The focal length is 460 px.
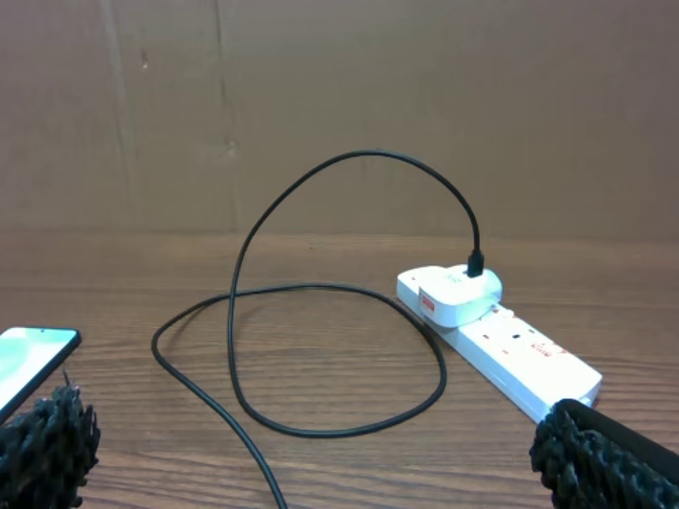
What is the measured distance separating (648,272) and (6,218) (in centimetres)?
86.5

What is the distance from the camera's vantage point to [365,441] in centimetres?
31.6

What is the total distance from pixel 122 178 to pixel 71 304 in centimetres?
21.8

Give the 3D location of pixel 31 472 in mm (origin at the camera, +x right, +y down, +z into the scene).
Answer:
(-50, 36, 73)

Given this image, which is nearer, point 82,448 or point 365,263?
point 82,448

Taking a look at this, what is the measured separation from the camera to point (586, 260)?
1.849ft

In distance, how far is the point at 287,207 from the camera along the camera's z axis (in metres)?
0.629

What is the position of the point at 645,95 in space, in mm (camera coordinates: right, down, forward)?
(358, -186, 541)

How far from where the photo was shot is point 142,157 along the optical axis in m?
0.610

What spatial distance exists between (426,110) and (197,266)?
338 mm

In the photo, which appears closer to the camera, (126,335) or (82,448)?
(82,448)

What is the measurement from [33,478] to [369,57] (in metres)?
0.548

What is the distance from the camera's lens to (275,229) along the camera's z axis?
643 mm

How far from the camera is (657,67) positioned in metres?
0.528

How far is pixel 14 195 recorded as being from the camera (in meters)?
0.645

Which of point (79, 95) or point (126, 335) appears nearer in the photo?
point (126, 335)

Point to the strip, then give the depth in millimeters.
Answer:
[500,340], 377 millimeters

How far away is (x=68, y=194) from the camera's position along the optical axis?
64.0cm
